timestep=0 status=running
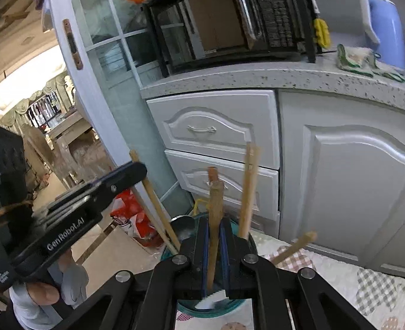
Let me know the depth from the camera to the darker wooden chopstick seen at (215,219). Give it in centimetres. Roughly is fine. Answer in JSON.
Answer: {"estimate_cm": 11}
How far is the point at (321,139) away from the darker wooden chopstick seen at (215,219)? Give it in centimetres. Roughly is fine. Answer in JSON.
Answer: {"estimate_cm": 36}
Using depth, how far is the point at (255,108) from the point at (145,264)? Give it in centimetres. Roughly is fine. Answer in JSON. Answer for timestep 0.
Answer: {"estimate_cm": 95}
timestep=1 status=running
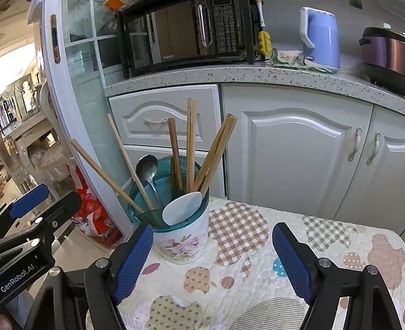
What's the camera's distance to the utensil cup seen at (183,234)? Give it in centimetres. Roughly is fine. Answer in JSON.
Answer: {"estimate_cm": 22}
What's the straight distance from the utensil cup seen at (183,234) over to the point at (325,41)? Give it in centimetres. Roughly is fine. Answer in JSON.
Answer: {"estimate_cm": 73}
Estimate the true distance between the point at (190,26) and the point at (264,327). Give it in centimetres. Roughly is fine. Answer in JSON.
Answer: {"estimate_cm": 76}
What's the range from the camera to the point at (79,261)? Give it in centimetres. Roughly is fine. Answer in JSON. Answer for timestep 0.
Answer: {"estimate_cm": 99}
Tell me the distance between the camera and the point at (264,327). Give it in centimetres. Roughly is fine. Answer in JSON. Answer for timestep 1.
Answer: {"estimate_cm": 17}
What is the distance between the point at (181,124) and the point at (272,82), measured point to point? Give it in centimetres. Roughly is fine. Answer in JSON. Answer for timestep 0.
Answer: {"estimate_cm": 33}
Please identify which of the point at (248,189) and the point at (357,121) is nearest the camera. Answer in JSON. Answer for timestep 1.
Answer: {"estimate": "point at (357,121)"}
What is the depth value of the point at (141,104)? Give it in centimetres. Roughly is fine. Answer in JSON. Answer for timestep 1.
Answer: {"estimate_cm": 59}
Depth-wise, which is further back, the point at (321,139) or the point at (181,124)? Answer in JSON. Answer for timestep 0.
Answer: {"estimate": "point at (181,124)"}
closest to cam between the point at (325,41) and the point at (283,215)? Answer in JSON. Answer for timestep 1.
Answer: {"estimate": "point at (283,215)"}
